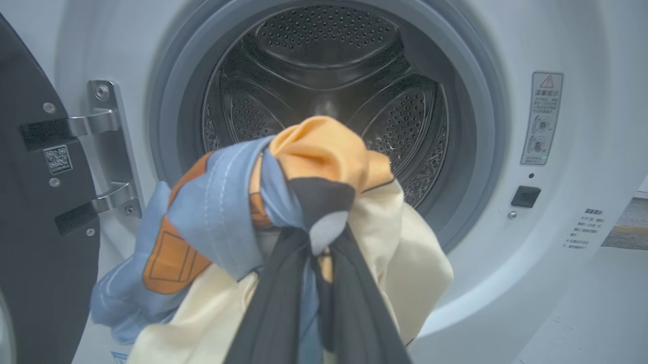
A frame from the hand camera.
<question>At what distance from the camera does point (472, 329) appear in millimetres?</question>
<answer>297 mm</answer>
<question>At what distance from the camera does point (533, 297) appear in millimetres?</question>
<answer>271 mm</answer>
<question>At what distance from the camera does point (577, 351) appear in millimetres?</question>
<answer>584 mm</answer>
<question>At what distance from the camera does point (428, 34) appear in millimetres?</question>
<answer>182 mm</answer>
